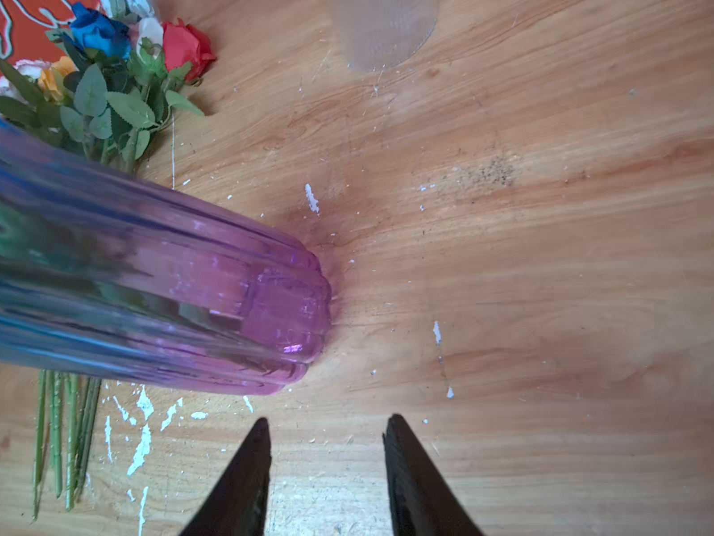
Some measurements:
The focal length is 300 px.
**please estimate depth for pixel (664, 281)
I need it in centimeters.**
17.0 cm.

**So how far away from us is pixel (633, 310) in this picture? I need it in centimeters.**
17.1 cm.

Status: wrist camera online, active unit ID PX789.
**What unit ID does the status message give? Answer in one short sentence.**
The active unit ID is PX789.

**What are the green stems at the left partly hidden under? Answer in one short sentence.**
The green stems are partly hidden under the vase.

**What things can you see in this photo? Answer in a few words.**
A vase, artificial flowers, a wooden surface, gripper fingers

**What distance is the vase @ (236, 302) from the camera at? I need it in centimeters.**
13.8 cm.

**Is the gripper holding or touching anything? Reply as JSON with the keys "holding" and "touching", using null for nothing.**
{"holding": null, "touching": null}

**Please determine how far apart the vase @ (236, 302) and pixel (533, 149) are. I need it in centimeters.**
20.5 cm.

